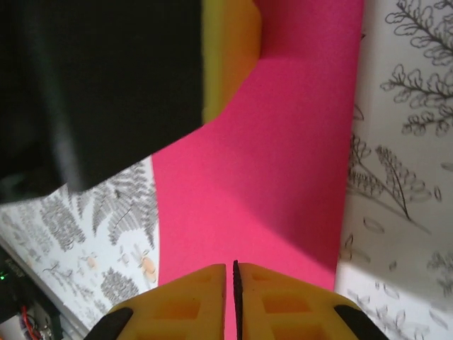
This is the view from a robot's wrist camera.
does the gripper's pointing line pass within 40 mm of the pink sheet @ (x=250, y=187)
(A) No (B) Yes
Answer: (B)
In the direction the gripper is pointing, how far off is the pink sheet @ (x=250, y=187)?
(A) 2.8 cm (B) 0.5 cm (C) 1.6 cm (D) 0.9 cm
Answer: (A)
